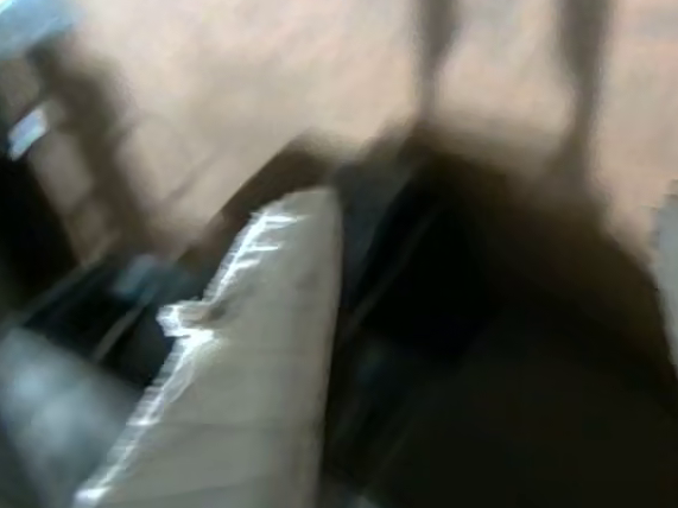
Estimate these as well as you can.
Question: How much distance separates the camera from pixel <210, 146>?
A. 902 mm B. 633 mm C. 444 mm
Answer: B

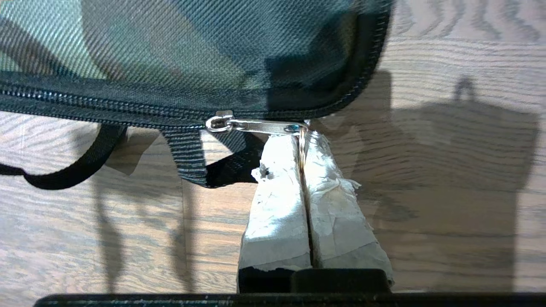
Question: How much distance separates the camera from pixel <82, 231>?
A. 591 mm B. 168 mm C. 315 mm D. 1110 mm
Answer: C

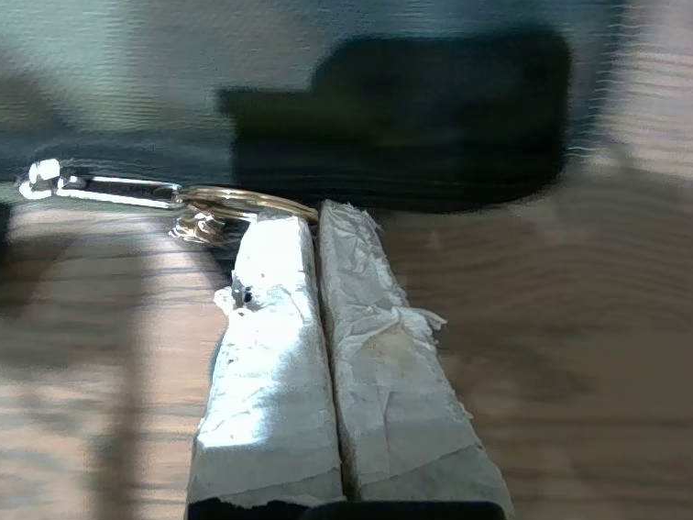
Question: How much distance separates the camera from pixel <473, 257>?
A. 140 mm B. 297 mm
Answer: B

